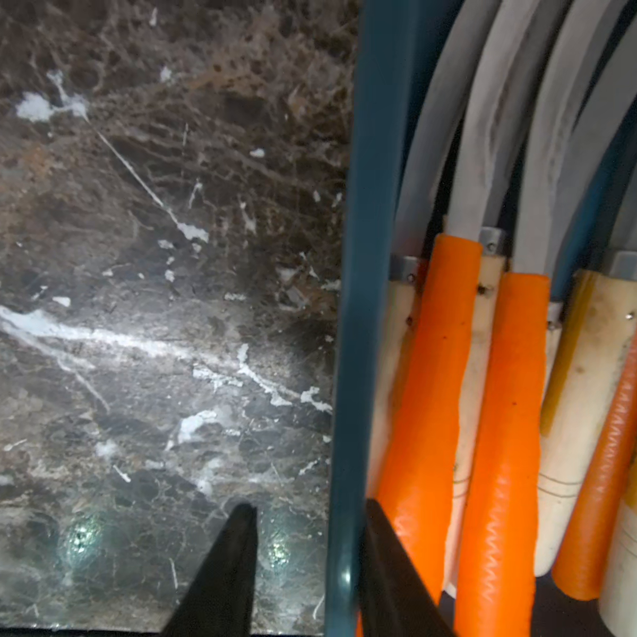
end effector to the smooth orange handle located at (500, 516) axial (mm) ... 16
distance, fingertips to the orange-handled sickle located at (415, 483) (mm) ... 36
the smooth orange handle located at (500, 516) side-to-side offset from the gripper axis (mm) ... 64 right
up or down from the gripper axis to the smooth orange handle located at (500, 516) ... down
